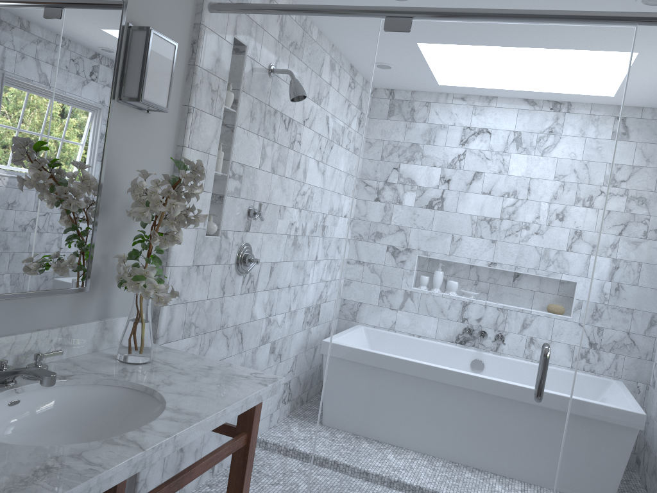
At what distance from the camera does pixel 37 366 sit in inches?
65.1

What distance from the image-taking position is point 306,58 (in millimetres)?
6458

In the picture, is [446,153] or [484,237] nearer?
[484,237]

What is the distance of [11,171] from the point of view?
156 centimetres

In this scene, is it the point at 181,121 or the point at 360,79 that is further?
the point at 360,79

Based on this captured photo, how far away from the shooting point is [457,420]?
15.6 feet

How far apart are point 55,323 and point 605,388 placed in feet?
16.6

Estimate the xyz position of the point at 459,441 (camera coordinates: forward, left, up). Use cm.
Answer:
(470, -108, -161)

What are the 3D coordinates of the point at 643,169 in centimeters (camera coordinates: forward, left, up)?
(614, -339, 83)

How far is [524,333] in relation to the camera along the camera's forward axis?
18.5ft

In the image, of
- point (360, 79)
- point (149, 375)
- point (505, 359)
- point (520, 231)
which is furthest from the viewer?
point (360, 79)

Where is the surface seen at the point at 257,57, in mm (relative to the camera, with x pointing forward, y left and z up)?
(6141, 765, 2039)

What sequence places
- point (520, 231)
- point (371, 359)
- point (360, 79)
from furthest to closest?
point (360, 79)
point (520, 231)
point (371, 359)

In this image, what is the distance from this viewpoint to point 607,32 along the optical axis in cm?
569

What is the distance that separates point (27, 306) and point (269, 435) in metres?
3.62

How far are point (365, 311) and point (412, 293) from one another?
0.54m

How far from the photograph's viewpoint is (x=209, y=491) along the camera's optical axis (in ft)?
14.9

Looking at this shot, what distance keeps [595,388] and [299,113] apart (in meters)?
4.06

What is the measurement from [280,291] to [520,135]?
3.36 m

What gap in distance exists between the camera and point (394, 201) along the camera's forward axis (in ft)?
21.6

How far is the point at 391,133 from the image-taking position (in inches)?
275

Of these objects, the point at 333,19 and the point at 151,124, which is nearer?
the point at 151,124

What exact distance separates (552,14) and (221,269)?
383cm
